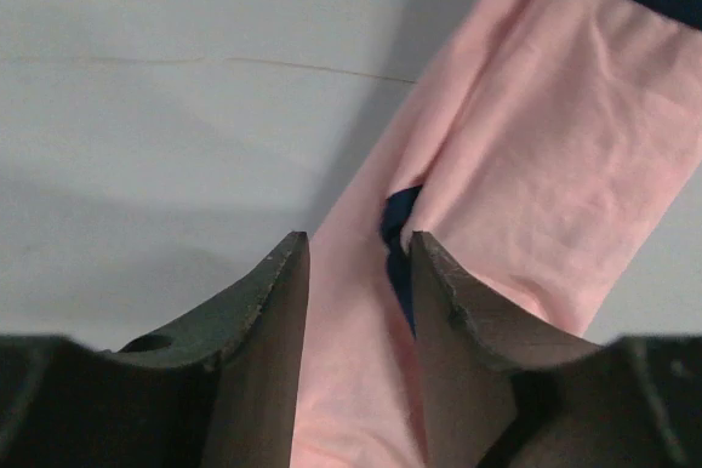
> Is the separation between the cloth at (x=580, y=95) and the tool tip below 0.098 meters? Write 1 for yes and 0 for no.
1
